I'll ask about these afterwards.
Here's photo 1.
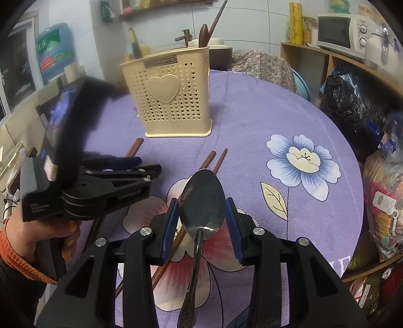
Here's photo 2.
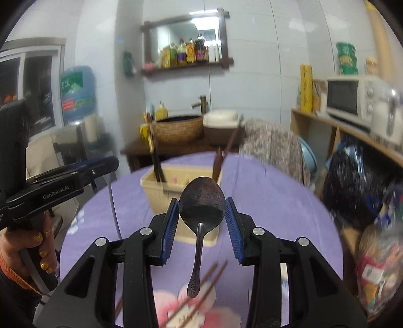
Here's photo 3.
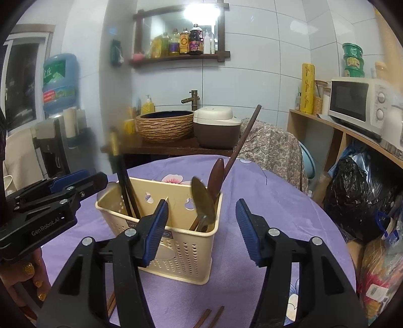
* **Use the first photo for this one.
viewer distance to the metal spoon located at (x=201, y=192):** 0.11 m.
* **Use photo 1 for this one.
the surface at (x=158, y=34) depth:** 0.87 m.
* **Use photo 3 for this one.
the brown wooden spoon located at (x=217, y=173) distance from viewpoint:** 0.16 m.
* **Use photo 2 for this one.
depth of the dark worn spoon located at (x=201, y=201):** 0.11 m.
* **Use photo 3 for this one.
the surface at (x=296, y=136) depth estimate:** 1.08 m.
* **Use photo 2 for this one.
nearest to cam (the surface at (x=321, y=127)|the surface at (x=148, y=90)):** The surface at (x=321, y=127).
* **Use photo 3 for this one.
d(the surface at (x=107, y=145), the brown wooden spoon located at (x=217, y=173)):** 0.91 m.
